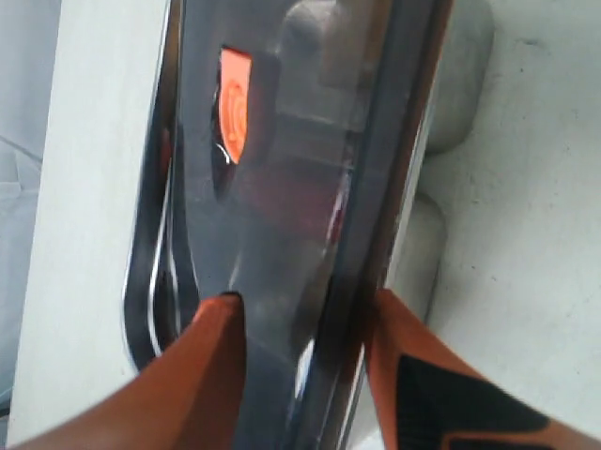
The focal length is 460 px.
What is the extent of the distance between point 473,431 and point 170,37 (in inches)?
8.45

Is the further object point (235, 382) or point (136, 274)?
point (136, 274)

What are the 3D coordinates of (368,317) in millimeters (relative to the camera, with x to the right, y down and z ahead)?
(17, 28, 113)

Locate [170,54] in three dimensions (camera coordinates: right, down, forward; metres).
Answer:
(-0.063, -0.073, 0.227)

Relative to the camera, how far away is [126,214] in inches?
14.94

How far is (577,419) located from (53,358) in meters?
0.470

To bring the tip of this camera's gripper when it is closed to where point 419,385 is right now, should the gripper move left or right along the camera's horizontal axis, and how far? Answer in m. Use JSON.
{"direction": "right", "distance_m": 0.018}

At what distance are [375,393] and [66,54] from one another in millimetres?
491

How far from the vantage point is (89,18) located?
442 millimetres

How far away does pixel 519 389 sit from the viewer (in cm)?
17.1

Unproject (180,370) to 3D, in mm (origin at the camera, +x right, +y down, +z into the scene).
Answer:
(-20, 29, 80)

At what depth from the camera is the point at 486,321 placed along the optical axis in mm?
180

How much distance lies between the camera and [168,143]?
237 mm

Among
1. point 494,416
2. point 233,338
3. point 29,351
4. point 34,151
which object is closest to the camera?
point 494,416

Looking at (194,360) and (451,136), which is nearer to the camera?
(194,360)

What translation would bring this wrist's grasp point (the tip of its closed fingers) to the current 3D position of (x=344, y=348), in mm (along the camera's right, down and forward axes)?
(10, 6, 3)

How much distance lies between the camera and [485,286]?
0.592 feet

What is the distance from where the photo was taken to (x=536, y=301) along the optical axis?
6.62 inches

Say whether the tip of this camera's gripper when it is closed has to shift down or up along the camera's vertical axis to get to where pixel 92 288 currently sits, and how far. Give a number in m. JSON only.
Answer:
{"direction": "down", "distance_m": 0.044}

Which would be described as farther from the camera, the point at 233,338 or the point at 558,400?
the point at 558,400

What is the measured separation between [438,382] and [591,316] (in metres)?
0.110

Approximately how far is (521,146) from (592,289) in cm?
5.5

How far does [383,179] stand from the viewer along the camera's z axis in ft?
0.374

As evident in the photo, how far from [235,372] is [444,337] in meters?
0.115

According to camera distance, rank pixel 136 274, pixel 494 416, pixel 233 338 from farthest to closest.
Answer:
pixel 136 274 → pixel 233 338 → pixel 494 416

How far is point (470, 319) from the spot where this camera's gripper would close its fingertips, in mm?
93

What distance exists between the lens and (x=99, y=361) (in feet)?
1.320
